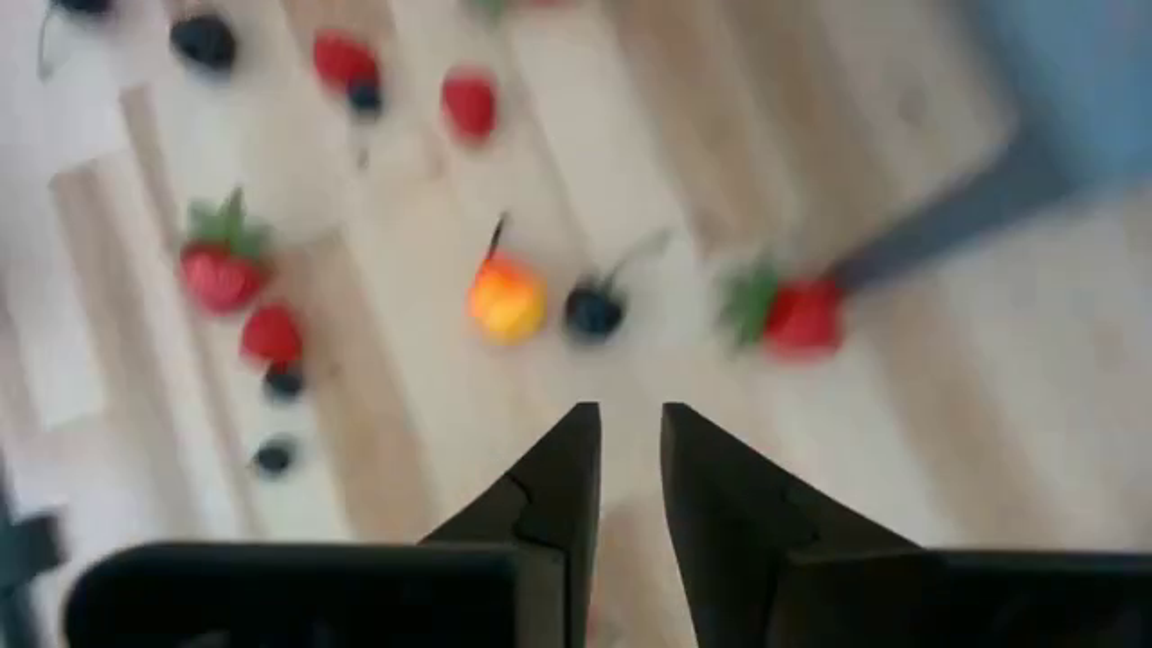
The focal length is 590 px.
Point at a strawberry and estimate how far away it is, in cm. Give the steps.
Pixel: (270, 339)
Endpoints: (271, 305), (271, 364)
Size in the image = 364 - 305 = 59 px
True size: about 2.5 cm
Depth = focal length * true size / size in the image = 590 * 2.5 / 59 = 25.0 cm
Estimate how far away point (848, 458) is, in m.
0.227
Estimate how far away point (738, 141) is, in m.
0.243
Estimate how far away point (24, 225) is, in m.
0.269
